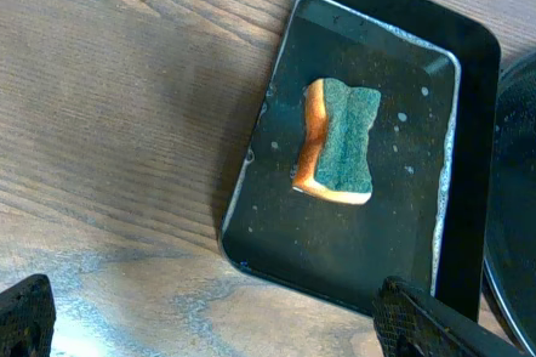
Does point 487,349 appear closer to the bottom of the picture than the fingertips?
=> Yes.
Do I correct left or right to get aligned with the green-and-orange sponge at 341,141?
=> right
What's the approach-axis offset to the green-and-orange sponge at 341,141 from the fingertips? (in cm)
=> 19.7
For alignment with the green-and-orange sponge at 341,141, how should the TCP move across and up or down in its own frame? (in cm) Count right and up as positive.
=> [9.3, -4.6]
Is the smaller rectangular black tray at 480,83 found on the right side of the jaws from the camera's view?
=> Yes.
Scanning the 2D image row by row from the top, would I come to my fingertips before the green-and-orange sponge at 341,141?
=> No.
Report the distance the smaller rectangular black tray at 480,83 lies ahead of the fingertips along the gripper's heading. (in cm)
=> 26.3
